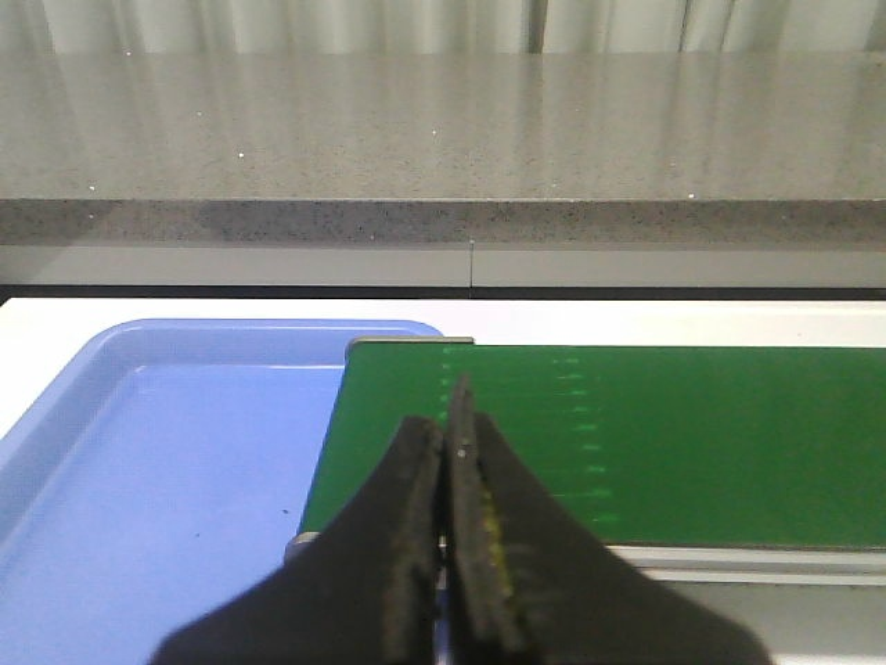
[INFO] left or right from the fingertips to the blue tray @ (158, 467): left
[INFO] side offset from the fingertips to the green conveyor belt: right: 5 inches
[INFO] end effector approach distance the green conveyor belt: 8 inches
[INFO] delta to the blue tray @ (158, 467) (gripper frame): left: 7 inches, then down: 7 inches, then forward: 10 inches
